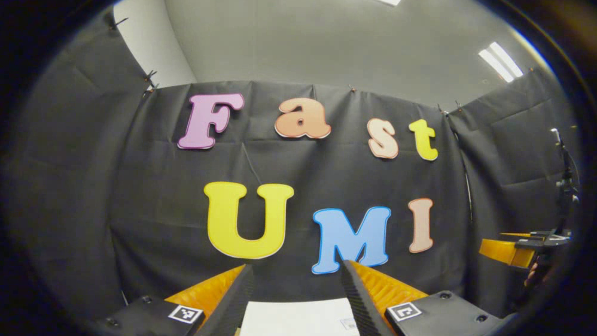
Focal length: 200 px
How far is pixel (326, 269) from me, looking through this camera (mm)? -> approx. 670 millimetres
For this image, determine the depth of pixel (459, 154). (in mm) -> approx. 950 millimetres
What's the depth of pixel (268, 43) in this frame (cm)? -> approx. 175.9 centimetres
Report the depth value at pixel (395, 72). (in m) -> approx. 1.997 metres
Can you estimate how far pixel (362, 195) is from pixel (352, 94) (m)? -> approx. 0.675 metres
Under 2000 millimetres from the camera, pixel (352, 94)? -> yes
